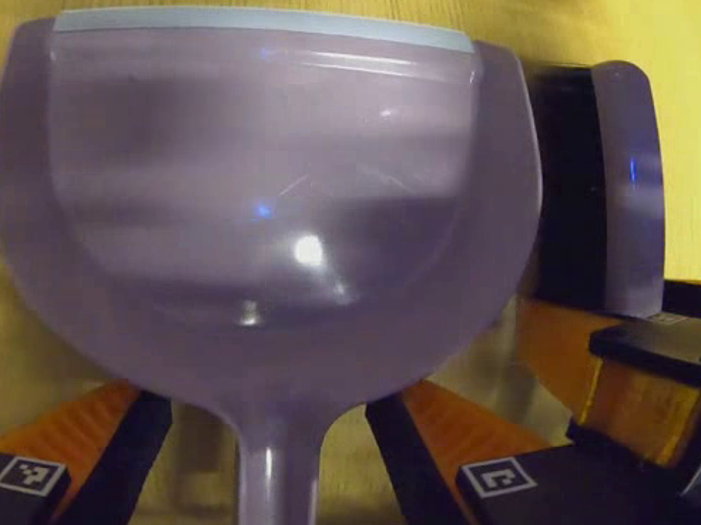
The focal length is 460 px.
Q: What's the spatial distance between the pale purple dustpan near x=265, y=179 and the spot at pixel x=399, y=44?
A: 42 millimetres
B: 78 millimetres
A: B
Q: How far off is the pale purple dustpan near x=265, y=179 from whoever took this picture?
A: 320 millimetres
B: 151 millimetres
A: B
Q: Is the spot at pixel x=66, y=512 farther from the camera than the spot at pixel x=183, y=349, or is it the other way around?
A: the spot at pixel x=183, y=349
B: the spot at pixel x=66, y=512
A: A
Q: How distant is the spot at pixel x=183, y=349 from the spot at pixel x=66, y=512?
A: 73 millimetres
B: 104 millimetres
A: A
Q: Using depth, how far is the spot at pixel x=272, y=216 from the spot at pixel x=346, y=377?
A: 65 millimetres
B: 30 millimetres
C: 143 millimetres
D: 14 millimetres
A: A
Q: how far away is the spot at pixel x=96, y=502 from the spot at pixel x=522, y=518
A: 87 millimetres
B: 55 millimetres
A: A
Q: How far does the camera sit from the spot at pixel x=272, y=216?
A: 152 millimetres
B: 81 millimetres
C: 284 millimetres
A: A
Q: The spot at pixel x=522, y=518 closer than 100 millimetres to the lens?
A: Yes
B: No
A: A
